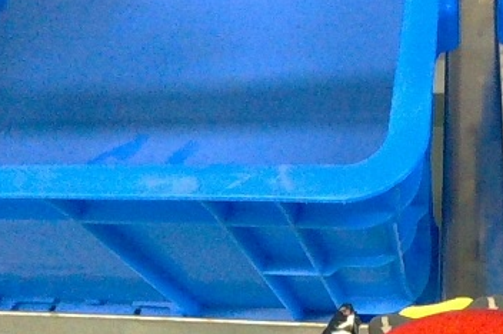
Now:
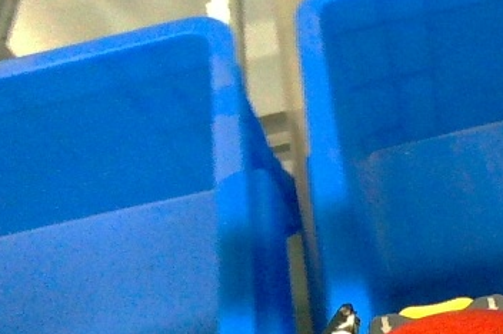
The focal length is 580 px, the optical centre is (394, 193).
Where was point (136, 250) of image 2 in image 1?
[289, 12]
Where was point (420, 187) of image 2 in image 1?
out of view
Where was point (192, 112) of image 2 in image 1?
out of view
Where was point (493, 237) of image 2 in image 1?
out of view
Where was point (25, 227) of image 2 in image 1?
out of view
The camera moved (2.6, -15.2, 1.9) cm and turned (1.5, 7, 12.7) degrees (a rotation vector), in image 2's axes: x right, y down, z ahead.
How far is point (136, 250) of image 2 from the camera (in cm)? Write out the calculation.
In image 1: (289, 12)
Lens distortion: small
Without the rotation = (289, 12) rotated by (-1.5, -7, -12.7) degrees = (178, 59)
Shift in y = 59 - 250 = -191 px
Pixels from centre = 59 - 193 = -134 px
Depth = (focal length × move down - pixels from centre × move ahead) / shift = (580 × (-15.2) - (-134) × 1.9) / (-191) = (-8816 - (-254.6)) / (-191) = -8561.4 / (-191) = 44.8 cm
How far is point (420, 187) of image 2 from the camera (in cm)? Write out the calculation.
In image 1: out of view, so can't triangulate
Estimated depth ≈ 44.5 cm
